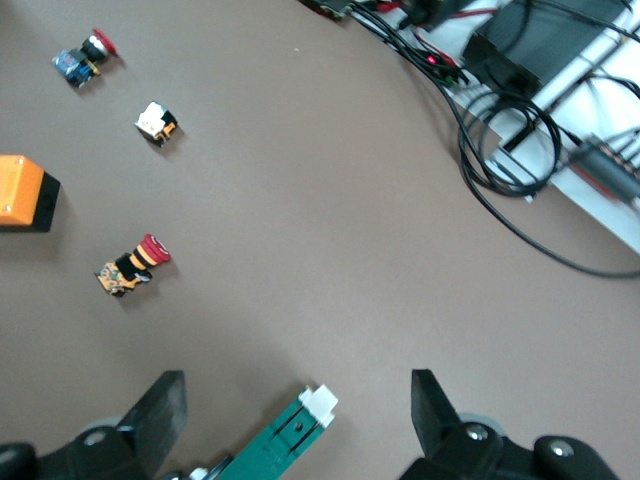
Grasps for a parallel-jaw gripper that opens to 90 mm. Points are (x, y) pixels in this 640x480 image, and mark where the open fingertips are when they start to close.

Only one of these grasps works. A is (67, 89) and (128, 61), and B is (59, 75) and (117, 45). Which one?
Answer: B

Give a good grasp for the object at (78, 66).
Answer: [[60, 78], [120, 49]]

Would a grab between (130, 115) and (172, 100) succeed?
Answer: No

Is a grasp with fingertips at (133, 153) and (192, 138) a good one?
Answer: No

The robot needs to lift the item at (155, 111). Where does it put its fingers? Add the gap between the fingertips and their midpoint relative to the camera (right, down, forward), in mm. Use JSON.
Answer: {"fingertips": [[140, 139], [182, 120]], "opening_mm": 59, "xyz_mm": [-213, -148, 509]}

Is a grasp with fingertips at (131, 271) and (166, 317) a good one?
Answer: No

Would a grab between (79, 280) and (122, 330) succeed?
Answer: No

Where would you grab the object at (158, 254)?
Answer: [[125, 242], [158, 295]]

